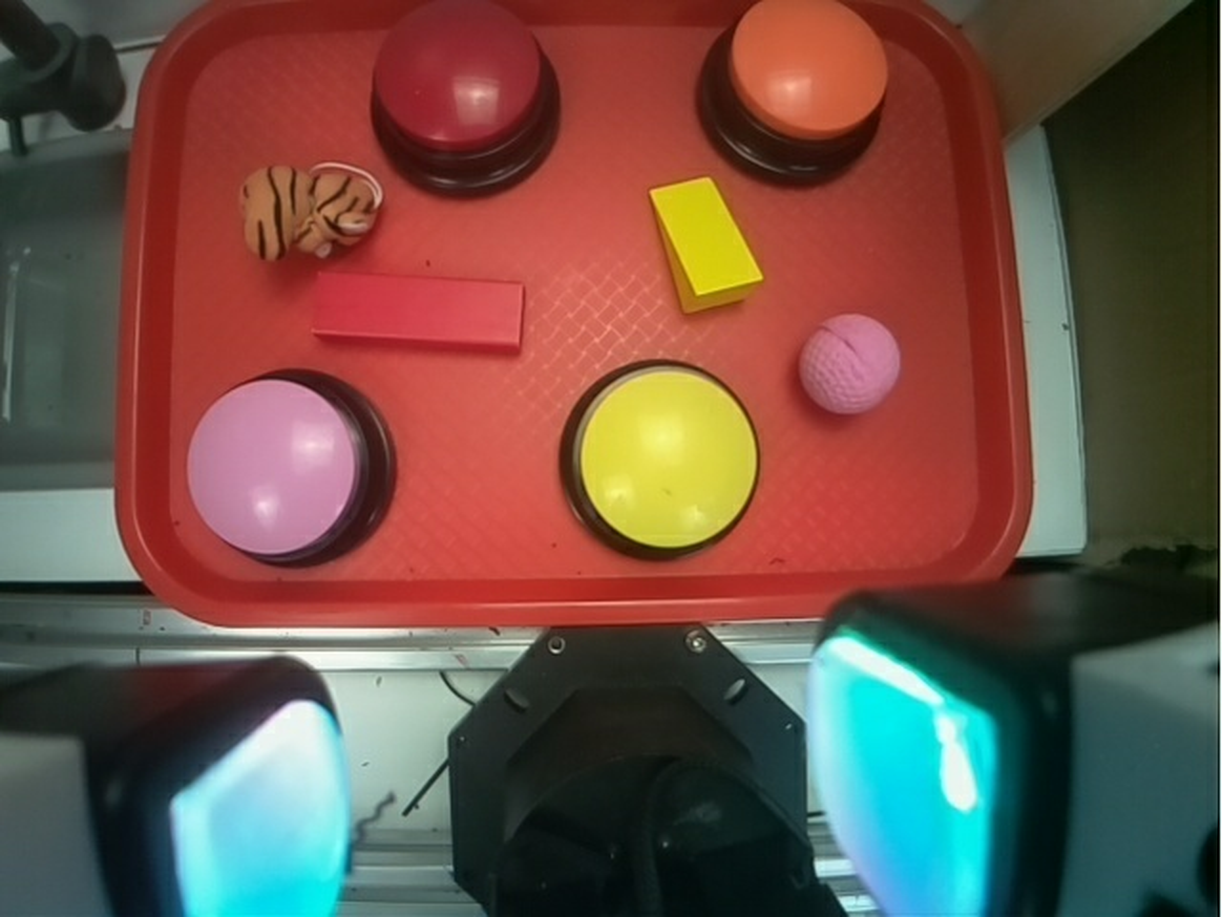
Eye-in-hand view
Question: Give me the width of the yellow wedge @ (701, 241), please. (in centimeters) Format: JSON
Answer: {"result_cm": 3.3}

